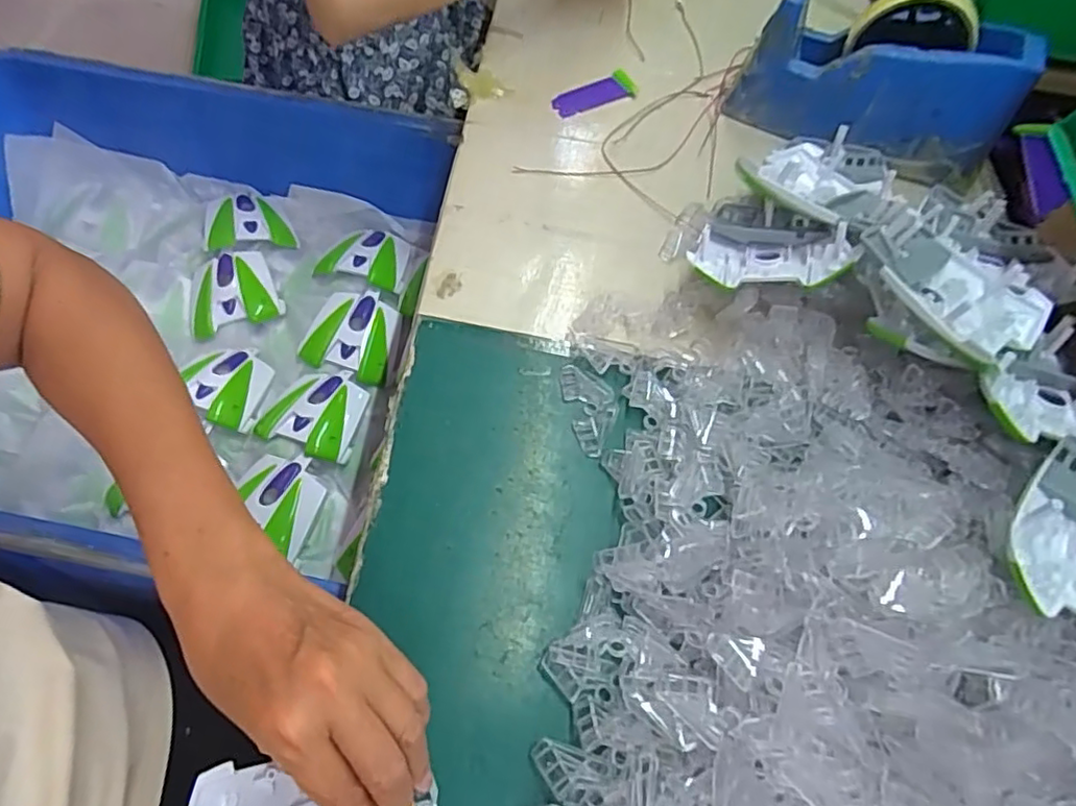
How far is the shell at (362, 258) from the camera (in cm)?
71.6
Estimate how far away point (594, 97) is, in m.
0.578
